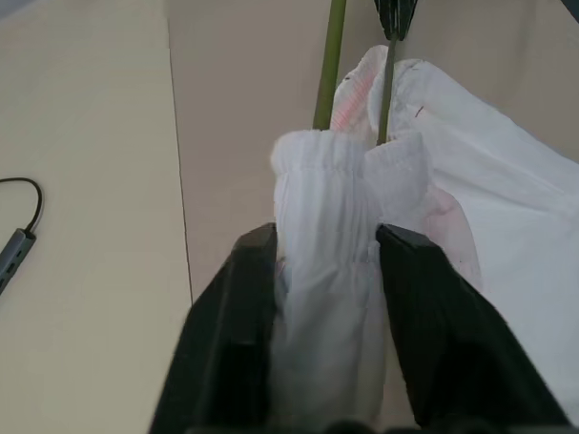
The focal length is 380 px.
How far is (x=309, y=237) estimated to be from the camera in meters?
0.08

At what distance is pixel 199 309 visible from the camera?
6.7 cm

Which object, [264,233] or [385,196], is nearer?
[264,233]

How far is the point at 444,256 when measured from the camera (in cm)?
7.3

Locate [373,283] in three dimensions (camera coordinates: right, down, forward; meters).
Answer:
(0.019, 0.015, 0.085)

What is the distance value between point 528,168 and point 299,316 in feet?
0.82

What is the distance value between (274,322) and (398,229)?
0.04 metres

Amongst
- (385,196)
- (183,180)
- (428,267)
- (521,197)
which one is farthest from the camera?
(183,180)

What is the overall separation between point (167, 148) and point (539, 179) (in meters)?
0.34

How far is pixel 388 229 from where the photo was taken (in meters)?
0.09

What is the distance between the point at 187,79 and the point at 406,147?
14.76 inches

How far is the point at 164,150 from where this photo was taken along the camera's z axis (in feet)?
1.32

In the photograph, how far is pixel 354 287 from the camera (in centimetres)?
8.0

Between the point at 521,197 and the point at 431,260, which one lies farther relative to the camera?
the point at 521,197

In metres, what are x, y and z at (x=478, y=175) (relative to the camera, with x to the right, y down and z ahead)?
(0.136, -0.030, 0.269)

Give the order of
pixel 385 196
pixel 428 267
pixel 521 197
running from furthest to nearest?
pixel 521 197
pixel 385 196
pixel 428 267

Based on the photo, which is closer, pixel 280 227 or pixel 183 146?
pixel 280 227

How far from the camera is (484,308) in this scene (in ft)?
0.23

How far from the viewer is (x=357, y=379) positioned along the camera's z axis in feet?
0.25

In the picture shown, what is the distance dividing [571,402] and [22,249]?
511mm

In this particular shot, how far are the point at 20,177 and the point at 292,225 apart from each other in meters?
0.52

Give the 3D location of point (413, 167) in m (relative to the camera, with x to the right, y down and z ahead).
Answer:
(0.039, -0.016, 0.119)

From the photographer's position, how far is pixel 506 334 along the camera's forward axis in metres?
0.07
